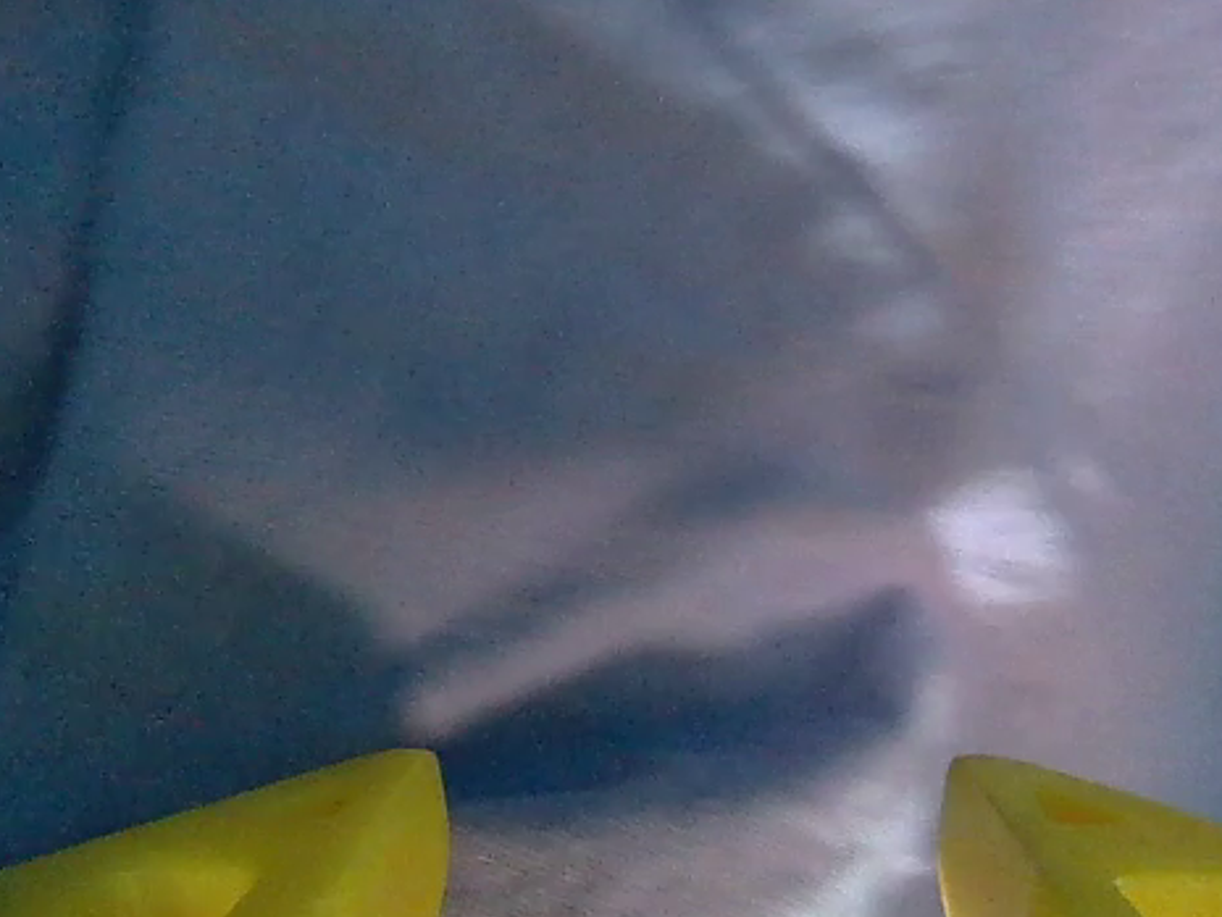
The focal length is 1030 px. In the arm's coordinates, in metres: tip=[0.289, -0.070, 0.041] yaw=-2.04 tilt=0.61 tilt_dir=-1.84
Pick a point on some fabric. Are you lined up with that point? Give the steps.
Fabric: pixel (705, 316)
Where the gripper would land if lowered vertically: (577, 689)
Gap right in the image ≈ 0.020 m
Gap up in the image ≈ 0.038 m
Image right, in the arm's axes = (cos(yaw), sin(yaw)) = (cos(-2.04), sin(-2.04)) = (-0.452, -0.892)
Image up, in the arm's axes = (-sin(yaw), cos(yaw)) = (0.892, -0.452)
Move = gap right × image right + gap up × image up = 0.020 × (-0.452, -0.892) + 0.038 × (0.892, -0.452) = (0.025, -0.035) m
New position = tip + move = (0.289, -0.070) + (0.025, -0.035) = (0.314, -0.105) m
Distance to move = √(0.025² + (-0.035)²) = 0.043 m
Lined up (within 0.02 m)? 0.043 ≥ 0.02, so no
